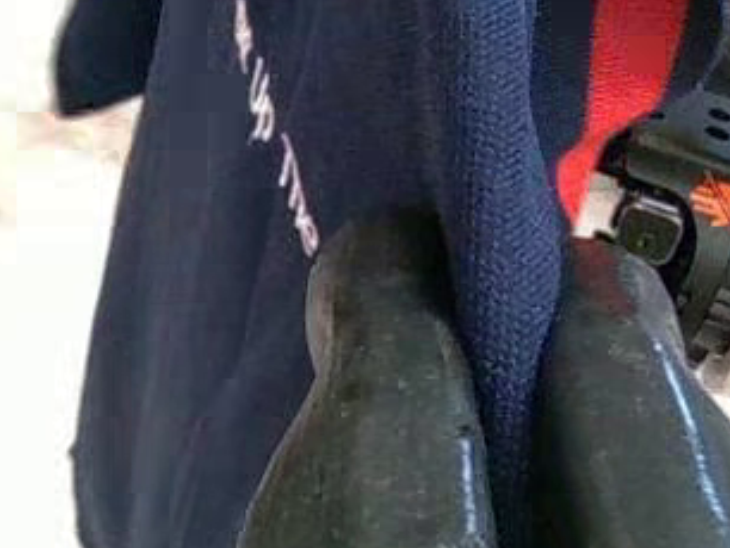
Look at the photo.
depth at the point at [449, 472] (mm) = 61
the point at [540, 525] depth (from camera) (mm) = 65
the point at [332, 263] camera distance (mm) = 79
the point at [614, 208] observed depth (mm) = 225
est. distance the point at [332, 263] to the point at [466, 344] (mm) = 14
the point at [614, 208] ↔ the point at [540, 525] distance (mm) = 170
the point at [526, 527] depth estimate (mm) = 67
